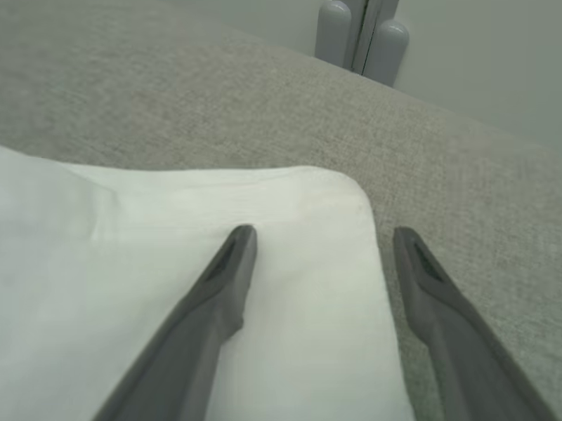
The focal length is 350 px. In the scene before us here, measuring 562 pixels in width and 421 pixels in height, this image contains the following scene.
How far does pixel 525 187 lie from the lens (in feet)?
0.49

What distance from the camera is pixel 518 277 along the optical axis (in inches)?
4.88

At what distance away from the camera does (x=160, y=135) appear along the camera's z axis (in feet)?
0.51

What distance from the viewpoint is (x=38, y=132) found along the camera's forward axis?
15.3 cm

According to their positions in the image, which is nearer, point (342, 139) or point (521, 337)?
point (521, 337)

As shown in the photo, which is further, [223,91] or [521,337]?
[223,91]

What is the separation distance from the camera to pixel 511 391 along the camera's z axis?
0.194ft

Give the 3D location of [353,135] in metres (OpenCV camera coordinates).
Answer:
(0.034, -0.036, 0.162)

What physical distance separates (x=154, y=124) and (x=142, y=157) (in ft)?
0.07

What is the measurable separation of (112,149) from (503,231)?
16.5cm

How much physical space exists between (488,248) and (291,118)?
4.08 inches

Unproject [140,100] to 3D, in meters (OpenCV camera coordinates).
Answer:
(-0.065, -0.052, 0.167)

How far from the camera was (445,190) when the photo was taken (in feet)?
0.48

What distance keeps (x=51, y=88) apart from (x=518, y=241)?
0.712 feet

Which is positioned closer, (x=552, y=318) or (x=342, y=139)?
(x=552, y=318)

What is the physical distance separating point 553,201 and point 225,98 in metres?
0.16

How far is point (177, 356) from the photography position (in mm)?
71

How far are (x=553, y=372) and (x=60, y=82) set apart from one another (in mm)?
232

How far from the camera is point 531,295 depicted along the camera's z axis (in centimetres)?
12.0

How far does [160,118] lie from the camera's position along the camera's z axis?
0.531 feet

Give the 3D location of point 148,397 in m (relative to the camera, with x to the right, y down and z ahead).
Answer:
(-0.024, 0.034, 0.065)
